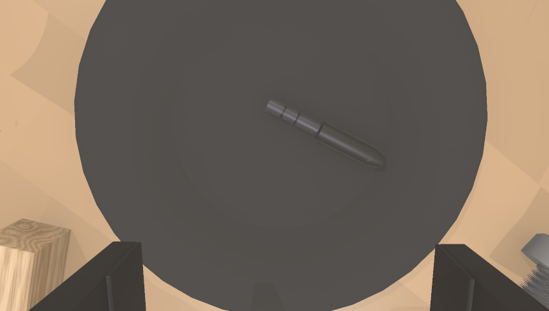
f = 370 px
### What's the left-right and up-down distance between where the gripper is pointing and the plate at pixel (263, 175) in m?
0.011 m left; 0.007 m up

### Is the gap between the fingertips and the spot at pixel (139, 205) smaller than 0.076 m? True or false?
false

### Check whether the bolt lies right of the TCP. True or false?
true

### The gripper tips — how far from the block in m?
0.139 m

### What vertical offset, in the gripper frame, lies between the spot at pixel (48, 172) and the gripper's approach axis in m?
0.008 m up

### 0.11 m forward along the gripper axis — would that still leave it short of the bolt? True or false?
false

### Looking at the image, is the spot at pixel (48, 172) situated on the gripper's left or right?
left

### Estimate the left/right move needed to align the gripper with the spot at pixel (66, 221). Measure in m.
0.120 m left

